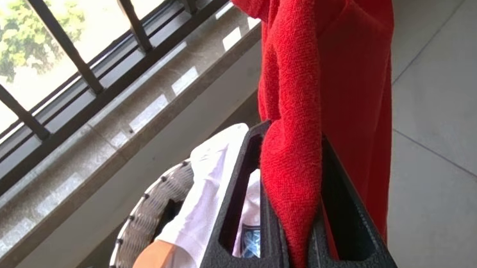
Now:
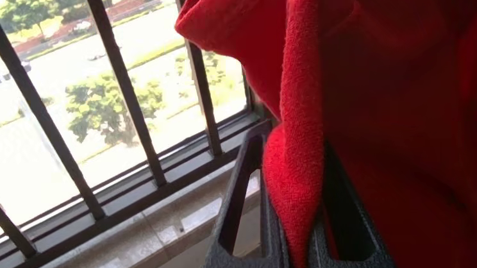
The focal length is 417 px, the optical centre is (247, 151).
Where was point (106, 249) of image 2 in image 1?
[61, 165]
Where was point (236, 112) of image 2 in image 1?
[158, 4]
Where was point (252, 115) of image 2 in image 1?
[175, 4]
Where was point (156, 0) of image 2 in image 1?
out of view
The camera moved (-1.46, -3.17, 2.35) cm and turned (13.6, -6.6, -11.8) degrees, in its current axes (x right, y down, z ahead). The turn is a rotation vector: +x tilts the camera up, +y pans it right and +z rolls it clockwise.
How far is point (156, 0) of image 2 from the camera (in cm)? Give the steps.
Match in image 1: out of view, so can't triangulate
Depth by eye ~ 65.9 cm
